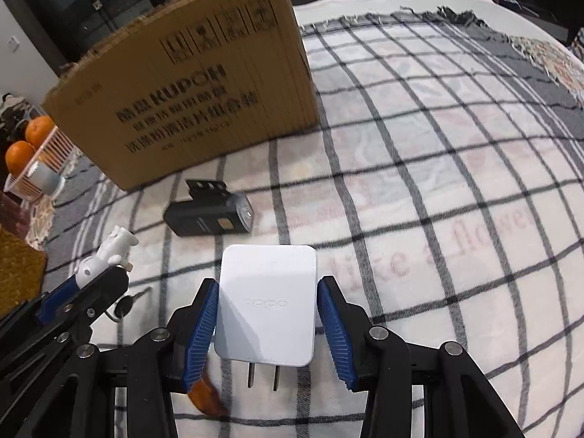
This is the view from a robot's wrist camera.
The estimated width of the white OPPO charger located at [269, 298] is 41 millimeters.
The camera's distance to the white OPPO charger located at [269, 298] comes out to 103 millimeters.
